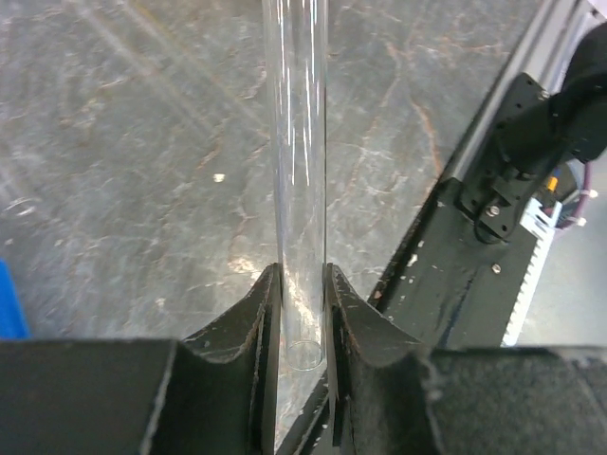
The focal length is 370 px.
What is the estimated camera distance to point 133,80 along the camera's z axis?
27.4 cm

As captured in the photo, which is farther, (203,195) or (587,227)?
(587,227)

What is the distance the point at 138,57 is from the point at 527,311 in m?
0.401

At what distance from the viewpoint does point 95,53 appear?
269 mm

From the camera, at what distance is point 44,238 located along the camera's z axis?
232 mm

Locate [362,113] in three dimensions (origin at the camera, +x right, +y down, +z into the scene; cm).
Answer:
(4.9, -10.5, 33.8)

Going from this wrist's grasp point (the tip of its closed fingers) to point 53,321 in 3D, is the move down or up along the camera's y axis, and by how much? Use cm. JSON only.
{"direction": "down", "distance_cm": 3.8}

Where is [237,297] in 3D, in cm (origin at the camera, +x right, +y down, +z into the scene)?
(-5.1, 4.9, 26.5)

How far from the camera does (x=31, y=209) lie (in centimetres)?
23.3

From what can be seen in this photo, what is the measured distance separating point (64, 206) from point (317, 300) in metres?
0.190

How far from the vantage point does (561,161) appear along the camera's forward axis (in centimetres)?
33.9

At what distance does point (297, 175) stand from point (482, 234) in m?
0.252

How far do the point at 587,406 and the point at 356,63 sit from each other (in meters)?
0.360

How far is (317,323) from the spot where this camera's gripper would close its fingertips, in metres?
0.022

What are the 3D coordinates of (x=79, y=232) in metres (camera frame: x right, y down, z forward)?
(-0.149, 0.003, 0.240)

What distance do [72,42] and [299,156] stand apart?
0.743 feet

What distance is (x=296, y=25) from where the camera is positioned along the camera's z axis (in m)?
0.133

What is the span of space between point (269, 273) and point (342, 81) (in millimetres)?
259

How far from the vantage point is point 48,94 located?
0.827 ft

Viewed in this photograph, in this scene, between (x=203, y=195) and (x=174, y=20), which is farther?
(x=174, y=20)

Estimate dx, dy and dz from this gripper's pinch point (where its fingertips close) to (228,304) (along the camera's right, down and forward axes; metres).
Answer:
(-0.055, 0.035, 0.112)

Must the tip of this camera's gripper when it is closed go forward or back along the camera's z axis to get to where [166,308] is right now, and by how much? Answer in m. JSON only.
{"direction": "forward", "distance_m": 0.098}

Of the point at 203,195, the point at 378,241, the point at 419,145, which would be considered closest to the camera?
the point at 203,195

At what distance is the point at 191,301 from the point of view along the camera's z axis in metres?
0.253

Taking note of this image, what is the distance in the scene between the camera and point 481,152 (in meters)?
0.368

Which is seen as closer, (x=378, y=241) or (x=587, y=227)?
(x=378, y=241)

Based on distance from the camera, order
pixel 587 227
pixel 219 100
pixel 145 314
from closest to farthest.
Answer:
pixel 145 314 → pixel 219 100 → pixel 587 227
